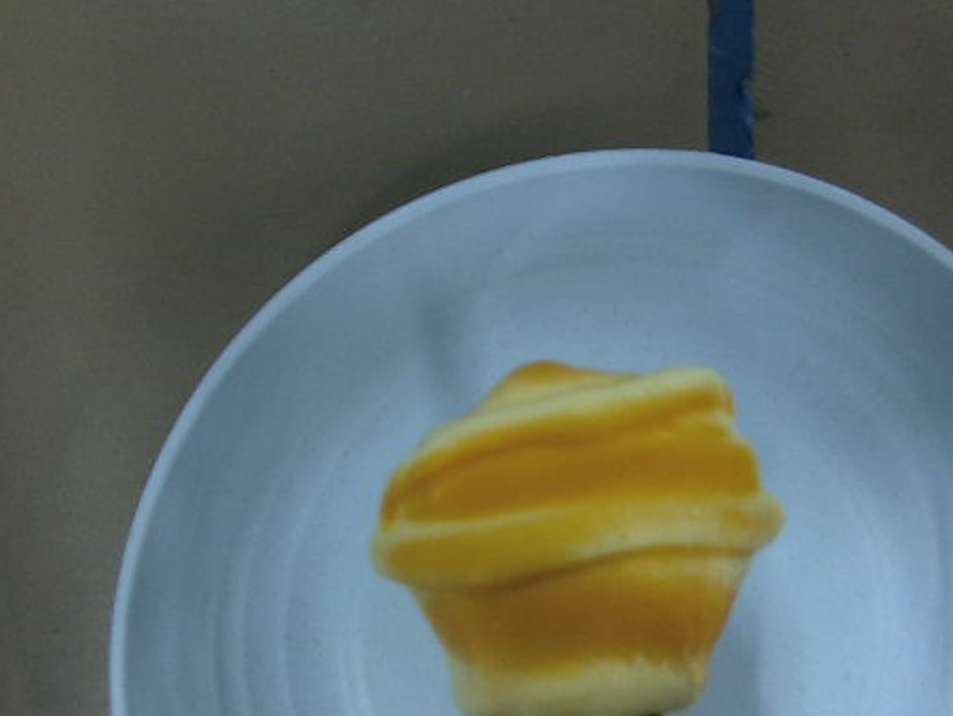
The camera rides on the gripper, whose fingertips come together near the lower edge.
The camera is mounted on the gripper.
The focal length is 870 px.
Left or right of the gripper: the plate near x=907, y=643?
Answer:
right
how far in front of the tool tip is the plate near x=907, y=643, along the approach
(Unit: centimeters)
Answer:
3.5 centimeters
